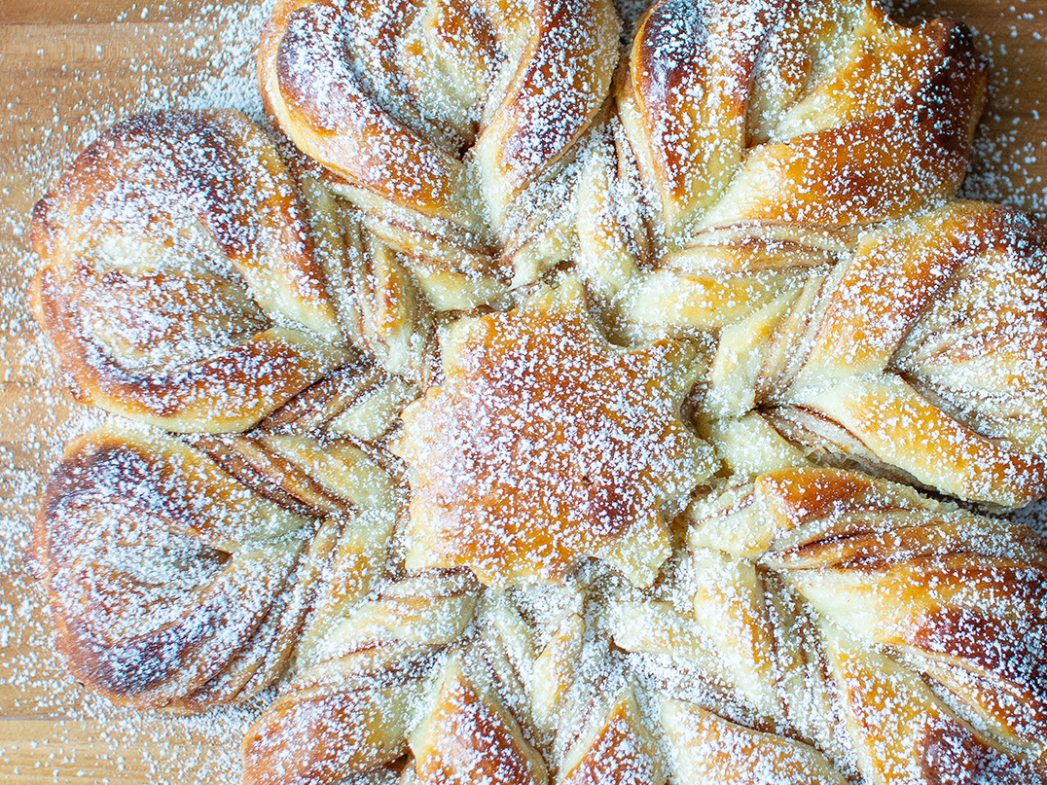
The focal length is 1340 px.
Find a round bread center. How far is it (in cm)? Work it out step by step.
Location: (550, 445)
Edges: (414, 504), (698, 374)
Span in pixels = √((698 - 414)² + (504 - 374)²) = 312 px
Real span ≈ 8.1 cm
Depth = focal length · real span / span in pixels = 1340 · 8.1 / 312 = 34.8 cm
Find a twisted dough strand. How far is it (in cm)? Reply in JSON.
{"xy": [447, 84], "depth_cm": 35.9}
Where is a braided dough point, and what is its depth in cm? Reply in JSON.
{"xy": [925, 638], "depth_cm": 34.6}
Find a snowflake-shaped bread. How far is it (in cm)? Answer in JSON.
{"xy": [578, 461], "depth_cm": 34.5}
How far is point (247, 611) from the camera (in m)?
0.349
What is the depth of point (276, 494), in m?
0.351
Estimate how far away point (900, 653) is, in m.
0.354
